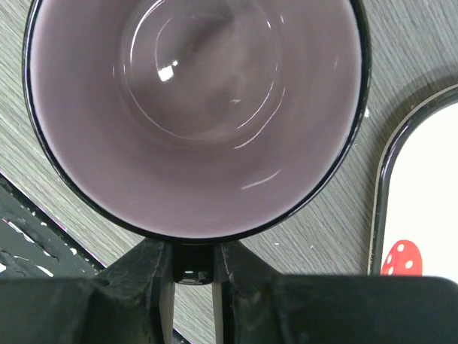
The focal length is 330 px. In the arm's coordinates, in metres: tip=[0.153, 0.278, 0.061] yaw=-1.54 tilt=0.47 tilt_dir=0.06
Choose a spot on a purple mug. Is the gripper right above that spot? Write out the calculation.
Purple mug: pixel (195, 112)
Going straight down, the gripper lands at: (194, 224)
Offset right in the picture ≈ -0.001 m
Offset up in the picture ≈ 0.043 m
Picture right, in the arm's axes = (cos(yaw), sin(yaw)) = (cos(-1.54), sin(-1.54)) = (0.031, -1.000)
Picture up, in the arm's axes = (-sin(yaw), cos(yaw)) = (1.000, 0.031)
Move = offset right · picture right + offset up · picture up = -0.001 · (0.031, -1.000) + 0.043 · (1.000, 0.031) = (0.043, 0.002) m
Target = tip + move = (0.153, 0.278) + (0.043, 0.002) = (0.196, 0.280) m
Length of the move = √(0.043² + 0.002²) = 0.043 m
Lined up (within 0.02 m)? 0.043 ≥ 0.02, so no
